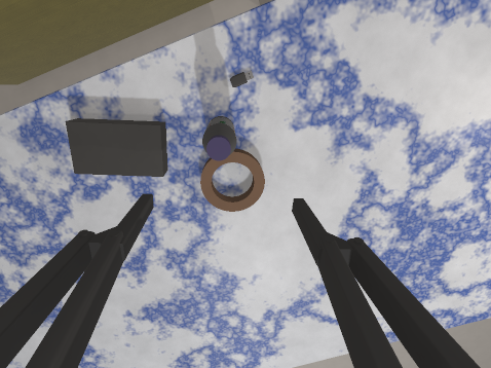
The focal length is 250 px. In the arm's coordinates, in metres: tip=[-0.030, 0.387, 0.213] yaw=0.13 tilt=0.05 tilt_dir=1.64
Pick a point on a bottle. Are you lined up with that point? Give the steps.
Bottle: pixel (219, 143)
Spot straight below the gripper: (224, 150)
Offset right in the picture: about -0.007 m
Offset up in the picture: about 0.009 m
Picture right, in the arm's axes = (cos(yaw), sin(yaw)) = (cos(0.13), sin(0.13)) = (0.992, 0.130)
Picture up, in the arm's axes = (-sin(yaw), cos(yaw)) = (-0.130, 0.992)
Move = offset right * picture right + offset up * picture up = -0.007 * (0.992, 0.130) + 0.009 * (-0.130, 0.992) = (-0.008, 0.008) m
Goal = tip + move = (-0.030, 0.387) + (-0.008, 0.008) = (-0.038, 0.395) m
Length of the move = sqrt((-0.008)^2 + 0.008^2) = 0.011 m
Lined up (within 0.02 m)? 0.011 < 0.02, so yes
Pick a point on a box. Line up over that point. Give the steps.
Box: pixel (118, 147)
Spot straight below the gripper: (224, 150)
Offset right in the picture: about -0.173 m
Offset up in the picture: about -0.025 m
Picture right, in the arm's axes = (cos(yaw), sin(yaw)) = (cos(0.13), sin(0.13)) = (0.992, 0.130)
Picture up, in the arm's axes = (-sin(yaw), cos(yaw)) = (-0.130, 0.992)
Move = offset right * picture right + offset up * picture up = -0.173 * (0.992, 0.130) + (-0.025) * (-0.130, 0.992) = (-0.168, -0.047) m
Goal = tip + move = (-0.030, 0.387) + (-0.168, -0.047) = (-0.198, 0.340) m
Length of the move = sqrt((-0.168)^2 + (-0.047)^2) = 0.174 m
Lined up before the move (within 0.02 m)? 0.174 >= 0.02, so no
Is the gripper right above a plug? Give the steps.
Plug: pixel (240, 78)
Spot straight below the gripper: (224, 150)
Offset right in the picture: about 0.023 m
Offset up in the picture: about 0.087 m
Picture right, in the arm's axes = (cos(yaw), sin(yaw)) = (cos(0.13), sin(0.13)) = (0.992, 0.130)
Picture up, in the arm's axes = (-sin(yaw), cos(yaw)) = (-0.130, 0.992)
Move = offset right * picture right + offset up * picture up = 0.023 * (0.992, 0.130) + 0.087 * (-0.130, 0.992) = (0.012, 0.089) m
Goal = tip + move = (-0.030, 0.387) + (0.012, 0.089) = (-0.018, 0.476) m
Length of the move = sqrt(0.012^2 + 0.089^2) = 0.090 m
Lined up (within 0.02 m)? 0.090 >= 0.02, so no
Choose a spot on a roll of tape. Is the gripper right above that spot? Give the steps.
Roll of tape: pixel (238, 199)
Spot straight below the gripper: (224, 150)
Offset right in the picture: about 0.028 m
Offset up in the picture: about -0.123 m
Picture right, in the arm's axes = (cos(yaw), sin(yaw)) = (cos(0.13), sin(0.13)) = (0.992, 0.130)
Picture up, in the arm's axes = (-sin(yaw), cos(yaw)) = (-0.130, 0.992)
Move = offset right * picture right + offset up * picture up = 0.028 * (0.992, 0.130) + (-0.123) * (-0.130, 0.992) = (0.044, -0.118) m
Goal = tip + move = (-0.030, 0.387) + (0.044, -0.118) = (0.014, 0.269) m
Length of the move = sqrt(0.044^2 + (-0.118)^2) = 0.126 m
Lined up (within 0.02 m)? 0.126 >= 0.02, so no
